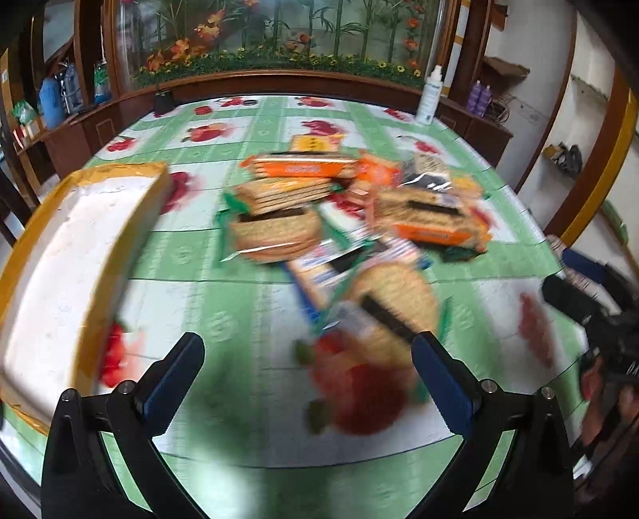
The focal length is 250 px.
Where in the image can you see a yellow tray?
[60, 260]

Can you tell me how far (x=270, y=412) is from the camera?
0.131 meters

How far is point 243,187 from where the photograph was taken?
0.209 meters

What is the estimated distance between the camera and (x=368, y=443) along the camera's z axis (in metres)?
0.121

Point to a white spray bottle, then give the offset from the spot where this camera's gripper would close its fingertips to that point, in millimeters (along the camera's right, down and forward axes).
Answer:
(429, 96), offset (304, -446, 322)

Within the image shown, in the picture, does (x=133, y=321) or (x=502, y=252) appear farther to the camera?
(x=502, y=252)

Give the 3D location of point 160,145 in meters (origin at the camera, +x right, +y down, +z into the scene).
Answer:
(-0.255, -0.202, 0.337)

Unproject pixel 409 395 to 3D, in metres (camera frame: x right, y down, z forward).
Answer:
(0.070, 0.092, 0.141)

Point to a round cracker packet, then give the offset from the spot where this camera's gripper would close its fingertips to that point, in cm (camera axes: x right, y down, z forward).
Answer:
(393, 304), offset (5.5, -0.8, 1.8)

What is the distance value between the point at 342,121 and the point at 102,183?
0.434m

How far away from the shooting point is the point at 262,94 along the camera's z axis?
0.523m

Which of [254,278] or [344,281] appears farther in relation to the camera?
[254,278]

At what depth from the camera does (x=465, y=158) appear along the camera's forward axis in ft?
1.354

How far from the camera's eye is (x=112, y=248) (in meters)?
0.147

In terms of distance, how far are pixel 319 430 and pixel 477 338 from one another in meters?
0.152

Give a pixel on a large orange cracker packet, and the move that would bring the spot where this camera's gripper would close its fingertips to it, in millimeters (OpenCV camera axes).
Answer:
(431, 220), offset (108, -71, 62)

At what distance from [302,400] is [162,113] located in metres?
0.664

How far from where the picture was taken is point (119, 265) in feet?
0.515

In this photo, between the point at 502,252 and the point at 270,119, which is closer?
the point at 502,252

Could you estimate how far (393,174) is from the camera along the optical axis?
27.6 cm

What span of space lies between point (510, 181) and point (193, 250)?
5.820 feet
